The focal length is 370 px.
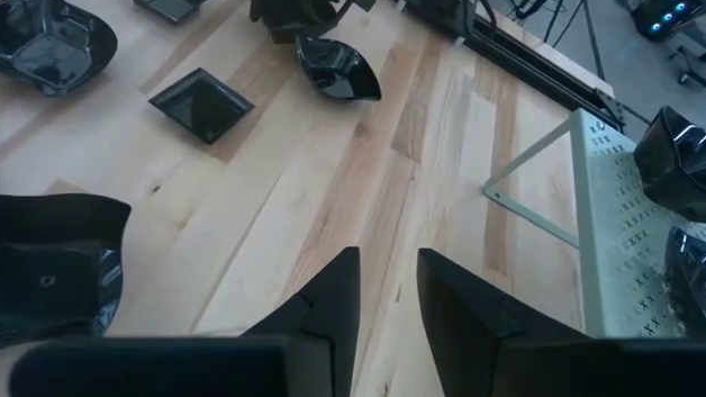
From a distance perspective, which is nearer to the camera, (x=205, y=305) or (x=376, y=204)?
(x=205, y=305)

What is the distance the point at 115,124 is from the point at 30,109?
0.054 metres

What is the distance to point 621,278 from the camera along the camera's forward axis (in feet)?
0.745

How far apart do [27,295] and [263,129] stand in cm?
20.9

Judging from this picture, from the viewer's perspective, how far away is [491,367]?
0.060 meters

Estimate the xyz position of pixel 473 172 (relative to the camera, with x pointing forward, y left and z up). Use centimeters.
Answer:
(43.5, -14.5, 3.1)

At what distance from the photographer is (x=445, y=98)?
0.486 metres

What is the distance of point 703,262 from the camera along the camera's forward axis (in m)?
0.234

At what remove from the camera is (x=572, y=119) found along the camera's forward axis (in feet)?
1.060

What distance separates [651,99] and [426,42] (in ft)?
12.156

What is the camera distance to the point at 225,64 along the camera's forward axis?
36.5 centimetres

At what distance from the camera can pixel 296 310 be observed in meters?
0.067

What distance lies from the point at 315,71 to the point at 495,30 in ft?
1.243

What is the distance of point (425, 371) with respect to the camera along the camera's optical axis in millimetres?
290

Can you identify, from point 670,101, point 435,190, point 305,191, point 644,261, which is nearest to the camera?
point 644,261

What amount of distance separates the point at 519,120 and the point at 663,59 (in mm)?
4764

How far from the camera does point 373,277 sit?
1.029 feet

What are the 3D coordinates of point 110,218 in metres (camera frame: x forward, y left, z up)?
(0.229, 0.154, -0.013)

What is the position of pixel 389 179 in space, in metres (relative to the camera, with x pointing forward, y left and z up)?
(0.377, -0.038, 0.020)

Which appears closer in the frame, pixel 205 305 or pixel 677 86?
pixel 205 305

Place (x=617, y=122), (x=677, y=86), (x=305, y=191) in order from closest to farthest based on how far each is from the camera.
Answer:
(x=305, y=191) → (x=617, y=122) → (x=677, y=86)

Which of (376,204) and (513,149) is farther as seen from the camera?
(513,149)

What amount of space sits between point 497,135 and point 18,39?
50.1cm
